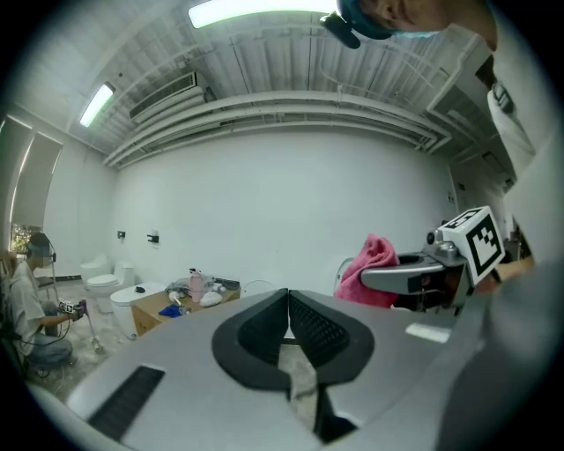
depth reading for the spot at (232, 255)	4 feet
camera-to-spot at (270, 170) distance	5 feet
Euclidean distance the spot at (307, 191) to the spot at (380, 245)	4 feet
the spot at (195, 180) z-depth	5 feet
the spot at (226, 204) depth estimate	5 feet
